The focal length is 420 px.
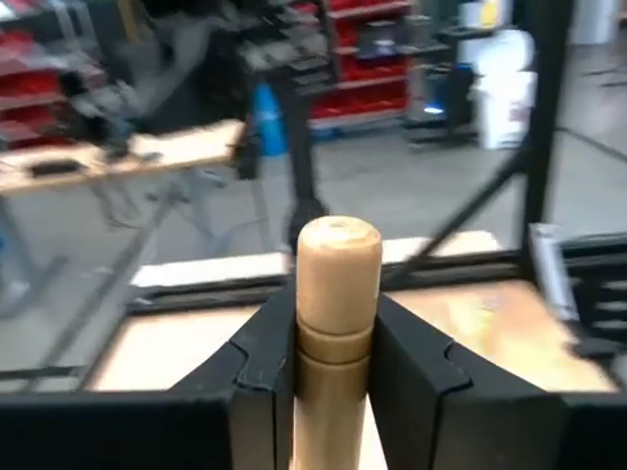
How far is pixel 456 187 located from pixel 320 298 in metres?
3.388

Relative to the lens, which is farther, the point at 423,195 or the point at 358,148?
the point at 358,148

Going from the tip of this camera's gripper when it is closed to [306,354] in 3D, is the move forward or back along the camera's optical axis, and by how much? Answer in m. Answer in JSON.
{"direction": "back", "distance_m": 0.021}

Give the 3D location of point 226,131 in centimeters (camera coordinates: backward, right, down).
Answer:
(-240.9, -50.1, -59.6)

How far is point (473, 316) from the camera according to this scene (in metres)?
0.686

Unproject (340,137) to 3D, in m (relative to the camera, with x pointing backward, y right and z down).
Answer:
(-4.852, 0.298, -1.108)

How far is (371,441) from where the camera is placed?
0.506m

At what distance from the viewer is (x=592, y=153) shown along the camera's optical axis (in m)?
3.504

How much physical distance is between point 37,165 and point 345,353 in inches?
95.53

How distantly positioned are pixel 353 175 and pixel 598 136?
2168mm

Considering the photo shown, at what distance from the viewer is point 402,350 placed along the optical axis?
0.237 feet

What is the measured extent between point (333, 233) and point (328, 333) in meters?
0.021

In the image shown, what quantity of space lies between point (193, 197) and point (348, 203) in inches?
47.76

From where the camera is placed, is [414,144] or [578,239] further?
[414,144]

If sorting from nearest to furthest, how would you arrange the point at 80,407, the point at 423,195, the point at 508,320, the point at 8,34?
1. the point at 80,407
2. the point at 508,320
3. the point at 423,195
4. the point at 8,34

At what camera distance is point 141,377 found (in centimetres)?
64.1

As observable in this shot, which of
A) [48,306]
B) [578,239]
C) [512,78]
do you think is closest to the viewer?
[578,239]

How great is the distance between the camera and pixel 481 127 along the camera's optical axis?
12.793 feet

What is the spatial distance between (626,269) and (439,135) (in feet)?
12.417

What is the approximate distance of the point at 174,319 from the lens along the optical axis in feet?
2.528

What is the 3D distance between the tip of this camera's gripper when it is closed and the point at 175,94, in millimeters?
165

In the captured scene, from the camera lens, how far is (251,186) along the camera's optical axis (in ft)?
12.566

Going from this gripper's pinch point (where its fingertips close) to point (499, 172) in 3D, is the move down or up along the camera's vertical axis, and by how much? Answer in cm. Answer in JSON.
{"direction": "up", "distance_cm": 11.7}

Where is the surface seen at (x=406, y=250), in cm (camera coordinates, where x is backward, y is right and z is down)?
(-87.0, 18.8, 3.1)

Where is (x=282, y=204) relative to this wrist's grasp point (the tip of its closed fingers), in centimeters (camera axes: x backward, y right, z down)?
(-328.9, -25.5, -26.7)

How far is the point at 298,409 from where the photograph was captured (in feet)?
0.316

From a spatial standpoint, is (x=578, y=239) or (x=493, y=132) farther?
(x=493, y=132)
